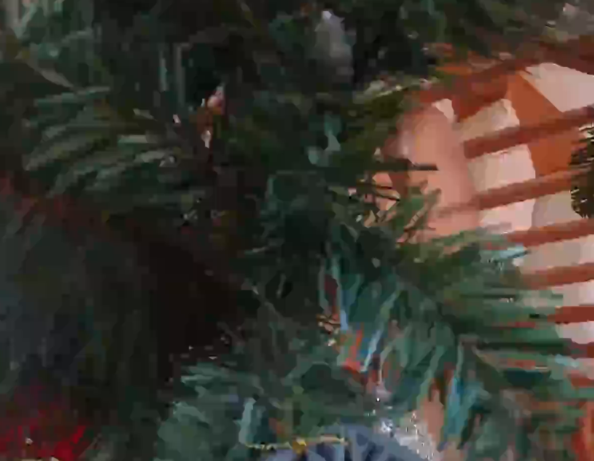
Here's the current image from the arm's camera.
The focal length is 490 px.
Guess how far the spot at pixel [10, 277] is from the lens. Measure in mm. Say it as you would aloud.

One hundred fifty-two millimetres

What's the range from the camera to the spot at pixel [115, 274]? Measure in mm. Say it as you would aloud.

One hundred sixty-three millimetres

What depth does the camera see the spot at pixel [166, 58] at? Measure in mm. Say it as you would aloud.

One hundred fifty-five millimetres

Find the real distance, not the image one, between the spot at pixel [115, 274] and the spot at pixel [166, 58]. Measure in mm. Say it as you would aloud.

Seventy millimetres

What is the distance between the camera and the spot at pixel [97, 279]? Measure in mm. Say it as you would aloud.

One hundred sixty-two millimetres

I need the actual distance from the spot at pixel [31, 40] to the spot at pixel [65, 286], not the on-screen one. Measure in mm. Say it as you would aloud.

Seventy-six millimetres

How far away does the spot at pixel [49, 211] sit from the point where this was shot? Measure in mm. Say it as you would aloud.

One hundred forty-seven millimetres

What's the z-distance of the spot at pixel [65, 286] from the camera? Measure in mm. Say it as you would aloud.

One hundred fifty-nine millimetres

